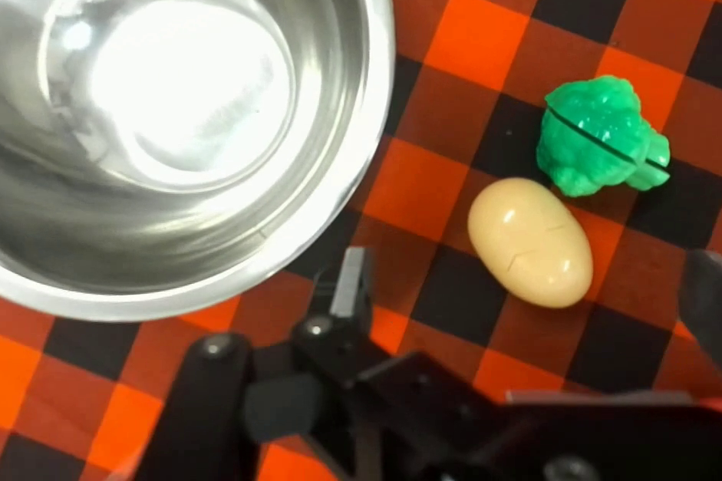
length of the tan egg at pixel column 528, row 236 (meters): 0.063
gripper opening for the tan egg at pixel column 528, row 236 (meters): 0.044
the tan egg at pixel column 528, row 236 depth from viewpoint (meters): 0.242
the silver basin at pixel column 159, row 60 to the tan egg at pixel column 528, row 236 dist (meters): 0.198
